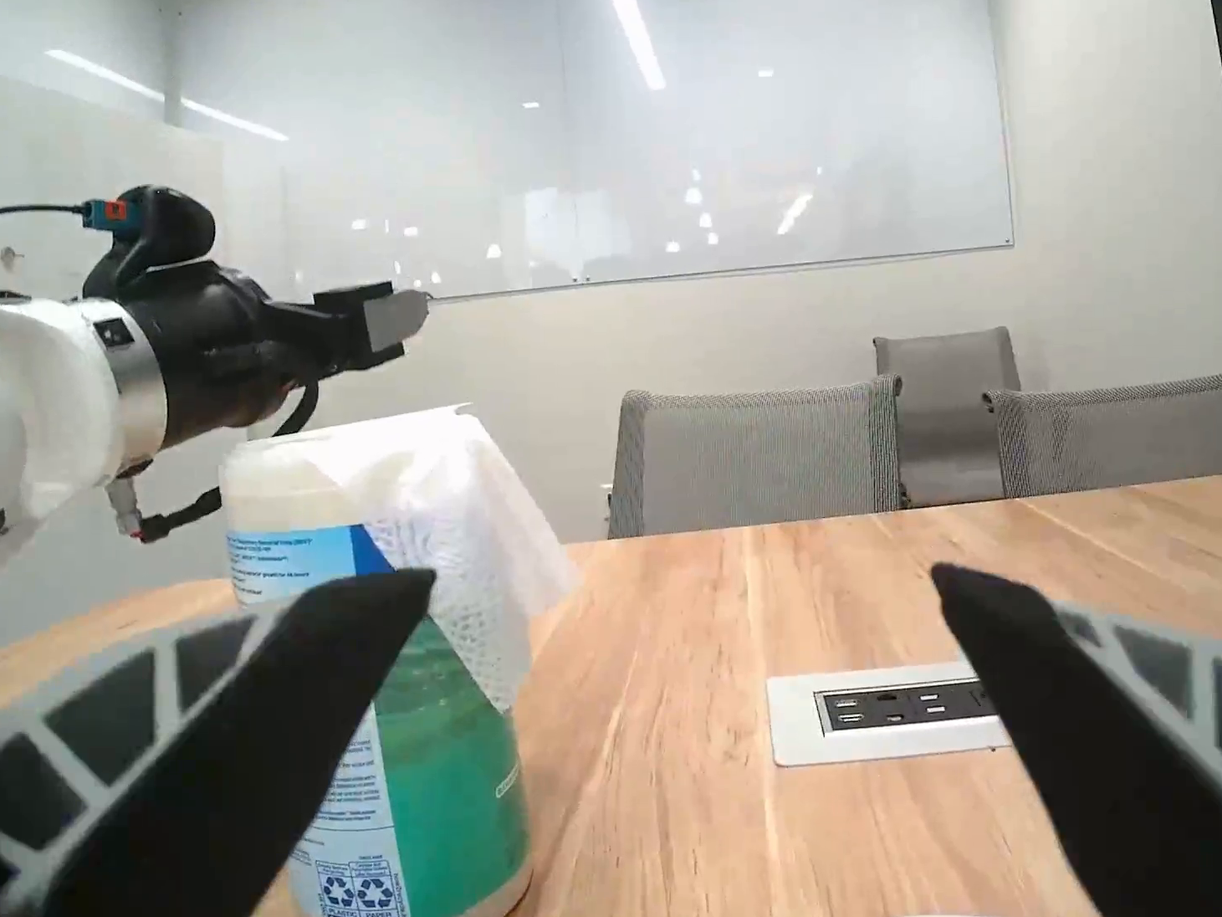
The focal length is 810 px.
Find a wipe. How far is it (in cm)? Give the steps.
Position in the image: (426, 485)
Endpoints: (299, 434), (548, 606)
Size in pixels = √((548 - 299)² + (606 - 434)²) = 303 px
Real size ≈ 11.7 cm
Depth = focal length · real size / size in pixels = 810 · 11.7 / 303 = 31.3 cm
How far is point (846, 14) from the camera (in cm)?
271.6
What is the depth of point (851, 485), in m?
1.122
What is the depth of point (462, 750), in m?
0.306
